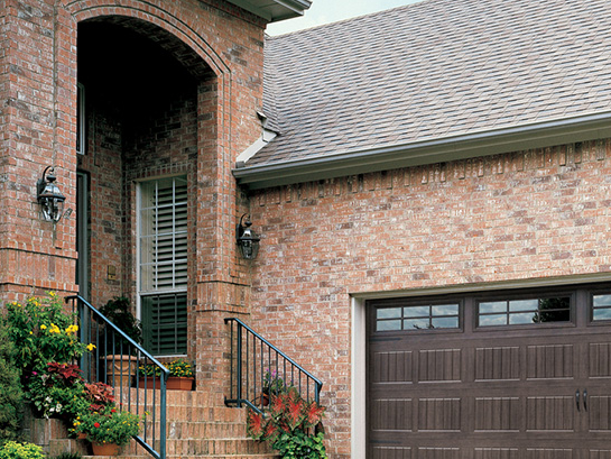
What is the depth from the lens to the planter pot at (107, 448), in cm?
968.8
